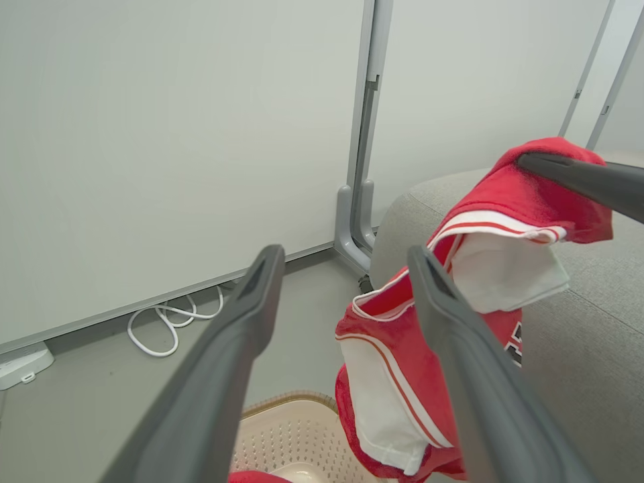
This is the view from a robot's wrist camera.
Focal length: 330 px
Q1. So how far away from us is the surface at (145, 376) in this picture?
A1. 636 mm.

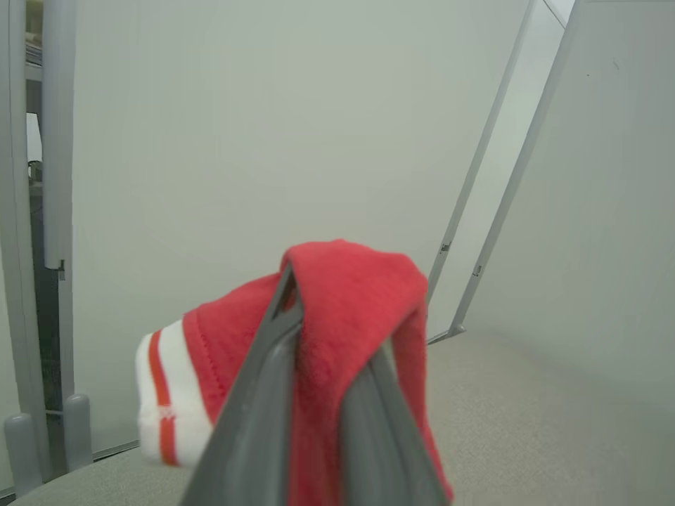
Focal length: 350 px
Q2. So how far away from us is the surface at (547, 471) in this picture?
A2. 527 mm.

